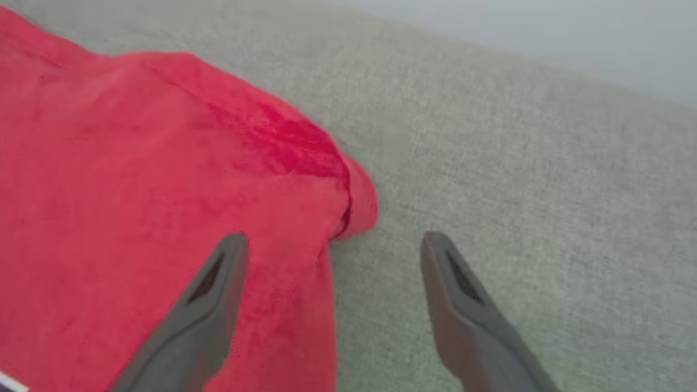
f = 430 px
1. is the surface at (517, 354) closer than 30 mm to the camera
No
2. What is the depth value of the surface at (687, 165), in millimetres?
228
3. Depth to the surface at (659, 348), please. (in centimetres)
18.1
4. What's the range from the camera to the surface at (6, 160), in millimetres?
183
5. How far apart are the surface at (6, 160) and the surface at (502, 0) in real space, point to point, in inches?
13.9
